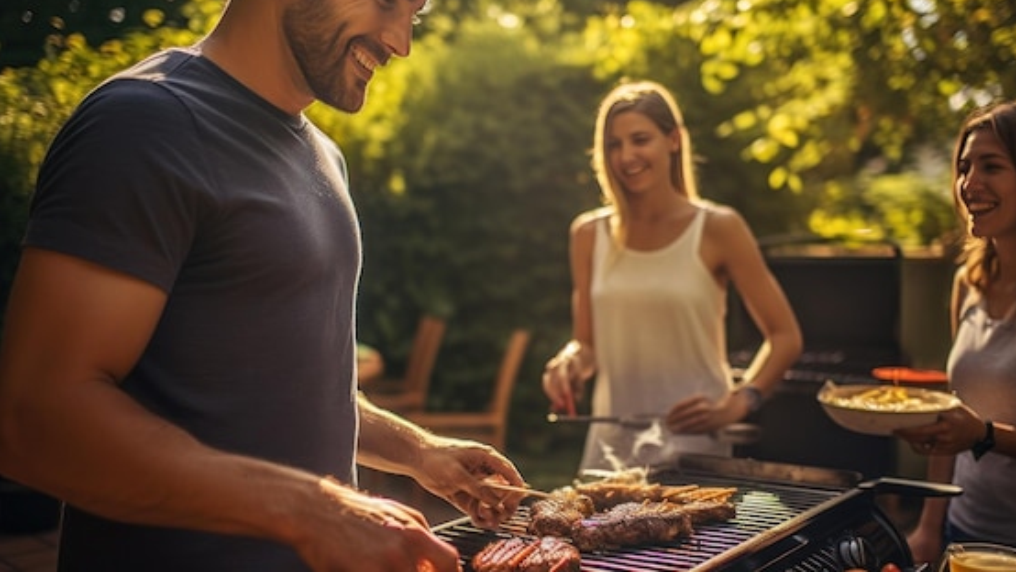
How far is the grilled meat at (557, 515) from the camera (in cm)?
248.8
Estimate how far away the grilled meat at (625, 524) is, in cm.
237.3
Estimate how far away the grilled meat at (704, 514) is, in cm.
255.1
